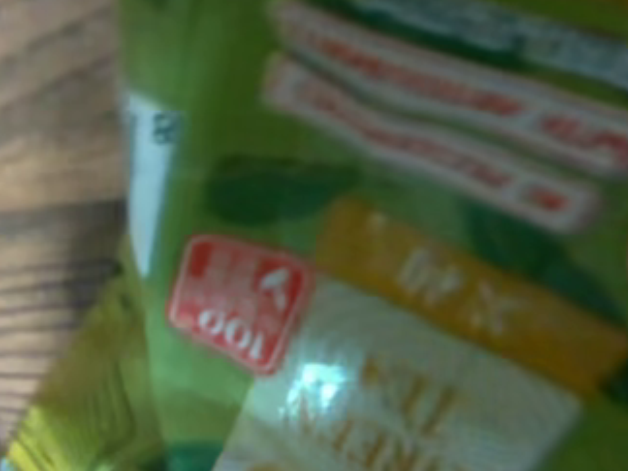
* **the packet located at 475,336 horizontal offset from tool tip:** Right by 2 centimetres
